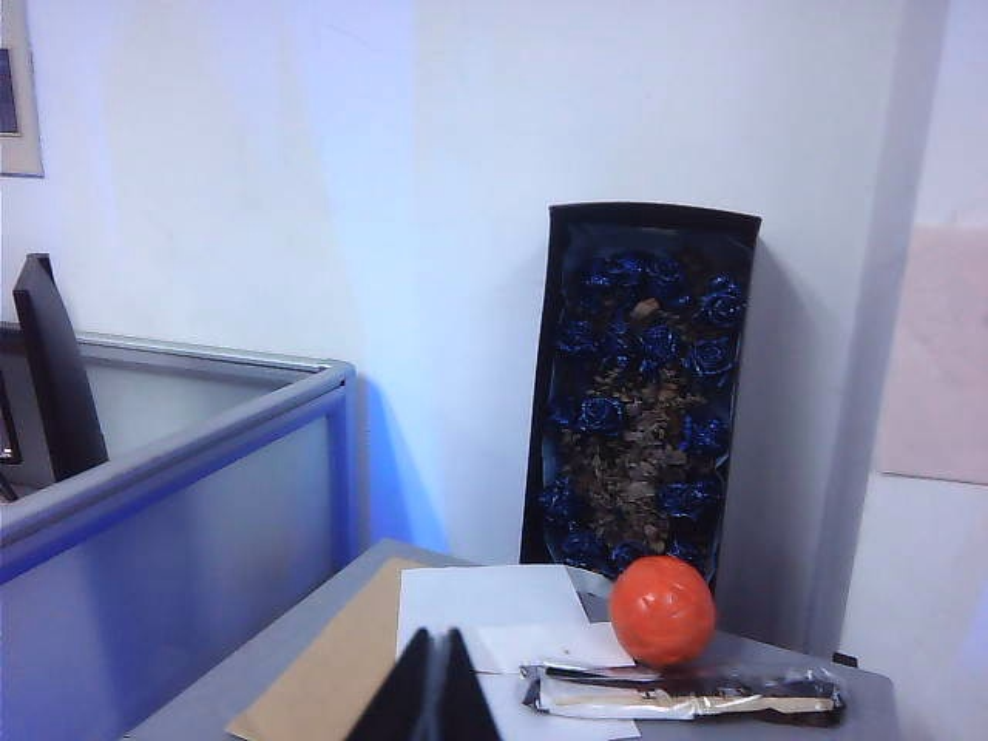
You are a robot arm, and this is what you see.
[request] Set the gripper width for the orange ball: how wide is it?
A) 0.05 meters
B) 0.03 meters
C) 0.07 meters
D) 0.02 meters
[reply] C) 0.07 meters
